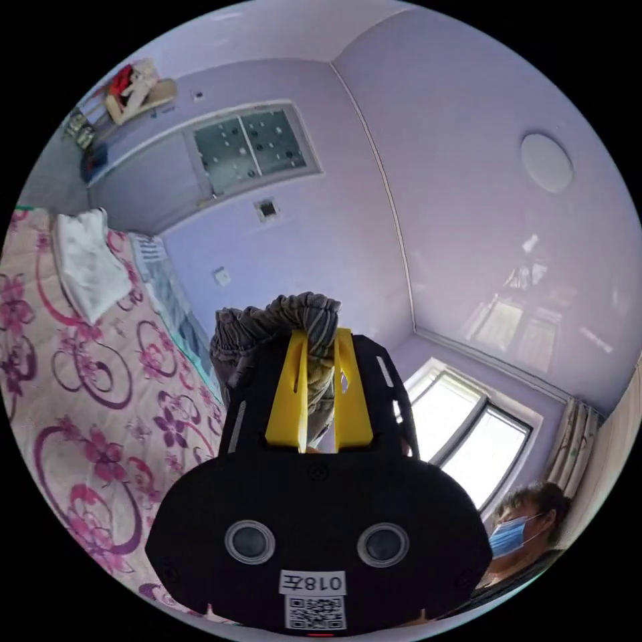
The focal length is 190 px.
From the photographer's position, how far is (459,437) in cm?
168.1

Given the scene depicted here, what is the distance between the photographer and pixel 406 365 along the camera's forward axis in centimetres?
288.4

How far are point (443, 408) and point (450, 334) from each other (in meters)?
1.237

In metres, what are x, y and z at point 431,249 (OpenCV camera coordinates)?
(1.498, -1.065, 2.248)

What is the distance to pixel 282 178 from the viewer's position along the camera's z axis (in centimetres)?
168.0

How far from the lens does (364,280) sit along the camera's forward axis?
2.554m

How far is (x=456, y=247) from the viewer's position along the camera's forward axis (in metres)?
1.904

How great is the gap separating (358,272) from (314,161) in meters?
1.554

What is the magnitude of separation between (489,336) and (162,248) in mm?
4026

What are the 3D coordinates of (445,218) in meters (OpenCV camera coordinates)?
(1.514, -1.343, 1.824)

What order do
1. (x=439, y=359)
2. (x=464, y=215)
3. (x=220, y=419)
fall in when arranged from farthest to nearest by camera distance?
(x=439, y=359) > (x=464, y=215) > (x=220, y=419)

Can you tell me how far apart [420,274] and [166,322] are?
314.0 centimetres

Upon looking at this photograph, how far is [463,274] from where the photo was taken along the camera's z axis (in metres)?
2.014

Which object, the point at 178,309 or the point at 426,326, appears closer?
the point at 178,309

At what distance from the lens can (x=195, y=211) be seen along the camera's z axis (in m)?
1.405

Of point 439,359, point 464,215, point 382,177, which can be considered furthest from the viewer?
point 439,359

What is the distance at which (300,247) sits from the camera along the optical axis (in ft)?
6.647

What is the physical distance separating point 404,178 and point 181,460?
3323 mm

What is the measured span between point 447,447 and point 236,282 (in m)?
3.052

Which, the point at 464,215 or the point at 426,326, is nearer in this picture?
the point at 464,215

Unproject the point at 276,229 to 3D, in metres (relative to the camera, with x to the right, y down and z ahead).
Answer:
(-0.510, -1.043, 1.845)

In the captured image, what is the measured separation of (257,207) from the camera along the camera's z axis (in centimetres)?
167.7

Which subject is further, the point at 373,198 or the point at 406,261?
the point at 406,261
